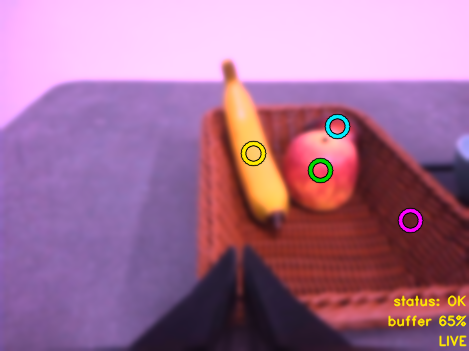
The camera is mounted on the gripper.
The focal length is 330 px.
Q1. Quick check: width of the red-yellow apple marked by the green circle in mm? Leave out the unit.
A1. 68

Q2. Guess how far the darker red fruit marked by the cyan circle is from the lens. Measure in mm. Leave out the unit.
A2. 353

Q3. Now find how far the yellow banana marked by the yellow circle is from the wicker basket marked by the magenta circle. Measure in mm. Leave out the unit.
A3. 150

